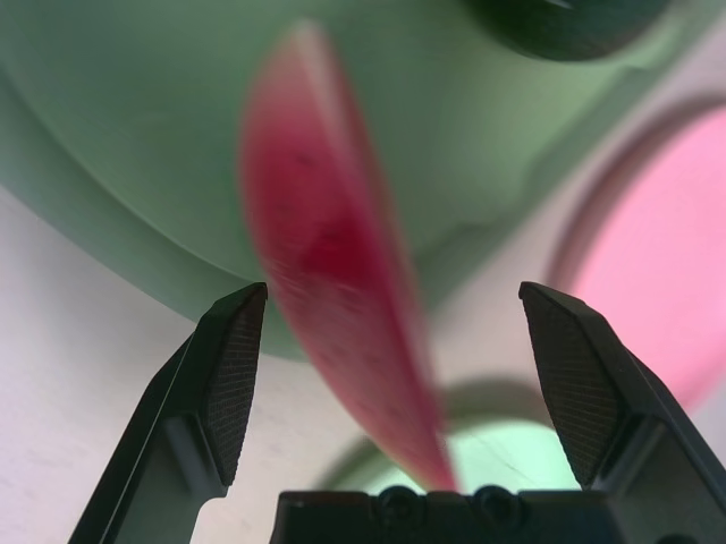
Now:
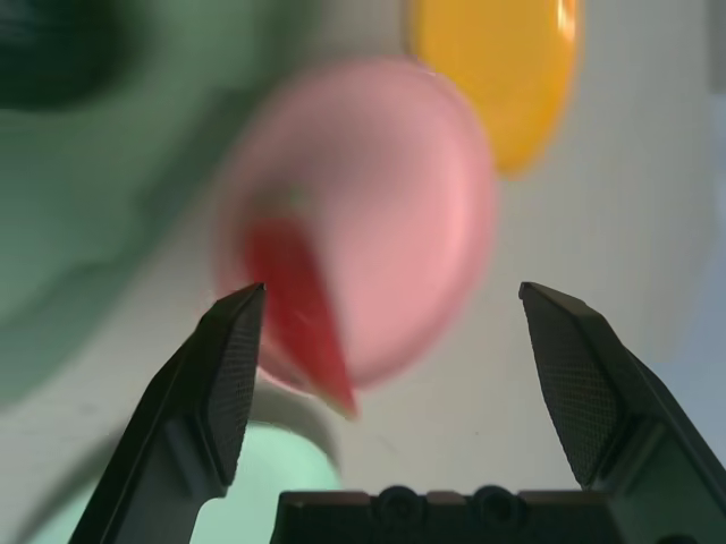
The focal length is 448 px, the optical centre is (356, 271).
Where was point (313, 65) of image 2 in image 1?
[676, 64]
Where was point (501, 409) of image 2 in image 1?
hidden
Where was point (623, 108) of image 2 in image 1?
out of view
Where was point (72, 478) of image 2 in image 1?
[341, 449]
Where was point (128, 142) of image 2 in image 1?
[498, 117]
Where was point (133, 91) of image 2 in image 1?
[520, 63]
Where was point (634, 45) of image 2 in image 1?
out of view
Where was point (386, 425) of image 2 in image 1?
hidden
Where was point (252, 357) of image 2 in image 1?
on the gripper
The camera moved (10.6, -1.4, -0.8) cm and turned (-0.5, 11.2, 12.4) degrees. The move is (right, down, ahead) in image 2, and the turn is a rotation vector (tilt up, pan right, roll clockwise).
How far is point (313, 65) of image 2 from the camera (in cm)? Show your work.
In image 1: (676, 64)
Lens distortion: small
Without the rotation = (676, 64) rotated by (0.5, -11.2, -12.4) degrees = (515, 31)
Parallax in x = 515 − 313 = 202 px
Pixels from centre = 515 − 356 = 159 px
Depth = (focal length × move right − pixels from centre × move ahead) ÷ parallax = (448 × 10.6 − 159 × (-0.8)) ÷ 202 = (4748.8 − (-127.2)) ÷ 202 = 4876 ÷ 202 = 24.1 cm
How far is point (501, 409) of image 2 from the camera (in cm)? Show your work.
In image 1: hidden, so can't triangulate
Depth by eye ≈ 42.3 cm
